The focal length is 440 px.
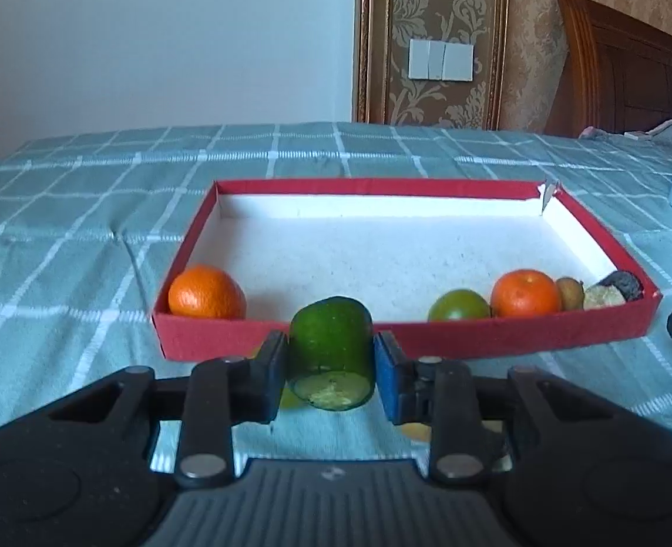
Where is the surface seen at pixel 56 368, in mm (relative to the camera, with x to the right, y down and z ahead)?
(-161, 58, 212)

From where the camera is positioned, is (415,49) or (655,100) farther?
(655,100)

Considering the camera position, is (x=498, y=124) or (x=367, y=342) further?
(x=498, y=124)

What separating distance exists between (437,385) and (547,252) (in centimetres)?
29.4

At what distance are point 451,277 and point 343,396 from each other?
187 mm

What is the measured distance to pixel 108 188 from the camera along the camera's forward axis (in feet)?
1.42

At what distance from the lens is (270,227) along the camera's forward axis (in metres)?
0.36

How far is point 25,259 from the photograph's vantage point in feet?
0.99

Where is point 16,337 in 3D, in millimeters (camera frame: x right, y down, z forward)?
(-206, 47, 227)

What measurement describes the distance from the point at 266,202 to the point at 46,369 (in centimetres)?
22.8

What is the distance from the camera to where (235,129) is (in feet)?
2.10

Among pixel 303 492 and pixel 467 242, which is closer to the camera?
pixel 303 492

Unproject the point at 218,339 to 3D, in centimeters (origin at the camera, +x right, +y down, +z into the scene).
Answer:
(-5.9, 3.4, 21.5)

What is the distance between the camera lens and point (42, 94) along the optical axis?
27.39 inches

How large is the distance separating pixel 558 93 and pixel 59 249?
122.8 cm

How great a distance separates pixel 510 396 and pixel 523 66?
119.2cm

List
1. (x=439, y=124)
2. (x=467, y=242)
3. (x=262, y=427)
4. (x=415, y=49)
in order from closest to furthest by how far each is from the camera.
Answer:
1. (x=262, y=427)
2. (x=467, y=242)
3. (x=415, y=49)
4. (x=439, y=124)

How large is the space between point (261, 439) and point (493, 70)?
3.357ft

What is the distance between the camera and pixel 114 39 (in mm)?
695

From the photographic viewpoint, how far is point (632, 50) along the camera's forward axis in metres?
1.03

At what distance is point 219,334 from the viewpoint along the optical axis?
0.700 feet

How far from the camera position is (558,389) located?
8.5 centimetres

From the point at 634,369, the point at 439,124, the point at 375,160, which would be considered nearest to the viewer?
the point at 634,369
